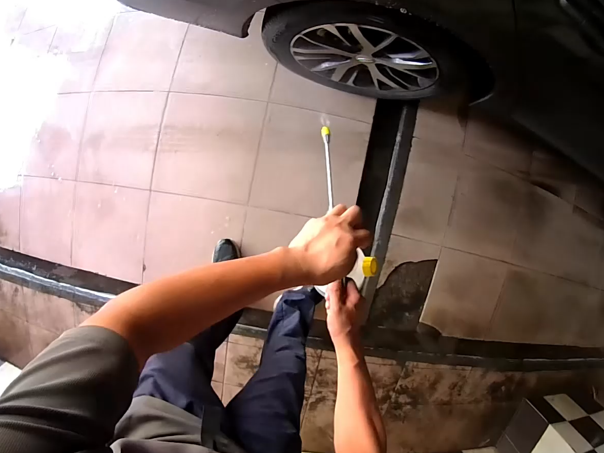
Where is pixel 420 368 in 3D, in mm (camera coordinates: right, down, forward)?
(535, 625, 1241)

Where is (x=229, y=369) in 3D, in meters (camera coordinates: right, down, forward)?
(-0.308, 0.593, 1.205)

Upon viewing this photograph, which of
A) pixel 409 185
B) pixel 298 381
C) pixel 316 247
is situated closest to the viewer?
pixel 316 247

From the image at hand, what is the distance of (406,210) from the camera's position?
1.141 meters

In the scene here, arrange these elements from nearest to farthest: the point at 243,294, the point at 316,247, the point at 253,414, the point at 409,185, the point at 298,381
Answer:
the point at 243,294
the point at 316,247
the point at 253,414
the point at 298,381
the point at 409,185

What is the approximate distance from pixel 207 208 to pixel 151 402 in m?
0.786

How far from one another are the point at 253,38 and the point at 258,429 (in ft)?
4.085

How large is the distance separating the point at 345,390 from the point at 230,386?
967mm

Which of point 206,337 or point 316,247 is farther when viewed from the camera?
point 206,337

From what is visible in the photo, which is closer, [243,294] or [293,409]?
[243,294]

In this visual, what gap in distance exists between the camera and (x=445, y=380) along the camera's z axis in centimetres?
125.3

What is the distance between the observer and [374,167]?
1.145 meters

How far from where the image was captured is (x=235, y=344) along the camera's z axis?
3.879 feet

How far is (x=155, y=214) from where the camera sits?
1.107 m

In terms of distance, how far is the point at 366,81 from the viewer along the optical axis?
42.13 inches

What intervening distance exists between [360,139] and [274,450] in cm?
99.9

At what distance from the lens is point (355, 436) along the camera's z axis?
1.291ft

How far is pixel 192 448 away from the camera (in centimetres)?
29.1

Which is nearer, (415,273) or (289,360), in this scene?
(289,360)

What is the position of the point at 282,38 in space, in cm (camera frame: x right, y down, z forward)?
(-7.0, -71.8, 104.5)

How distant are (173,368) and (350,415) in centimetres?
32.8

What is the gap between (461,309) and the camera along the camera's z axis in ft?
3.962

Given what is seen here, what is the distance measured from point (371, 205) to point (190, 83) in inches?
32.40
